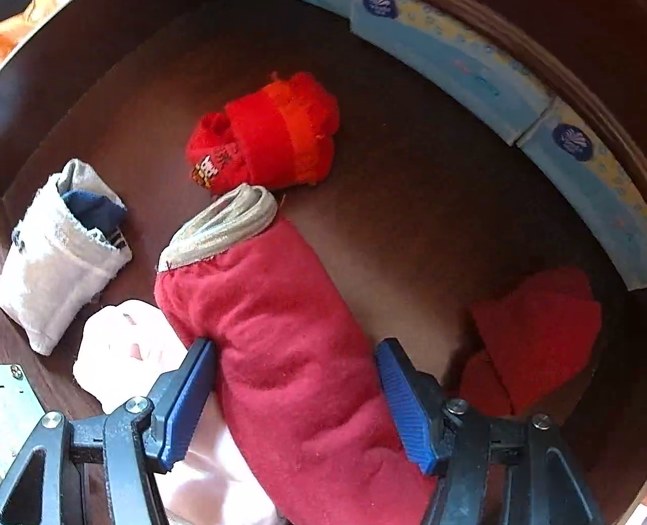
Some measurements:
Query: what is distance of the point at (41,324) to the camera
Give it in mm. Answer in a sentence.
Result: The camera is separated from the point at (41,324) by 114 mm.
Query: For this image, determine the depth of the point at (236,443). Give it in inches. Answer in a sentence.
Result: In this image, the depth of the point at (236,443) is roughly 3.9 in.
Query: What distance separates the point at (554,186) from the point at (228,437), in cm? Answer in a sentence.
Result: The direct distance between the point at (554,186) and the point at (228,437) works out to 21.8 cm.
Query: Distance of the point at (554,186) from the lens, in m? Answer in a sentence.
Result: Relative to the camera, the point at (554,186) sits at a depth of 0.152 m.
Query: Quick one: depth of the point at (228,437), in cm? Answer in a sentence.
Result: In this image, the depth of the point at (228,437) is roughly 10.2 cm.
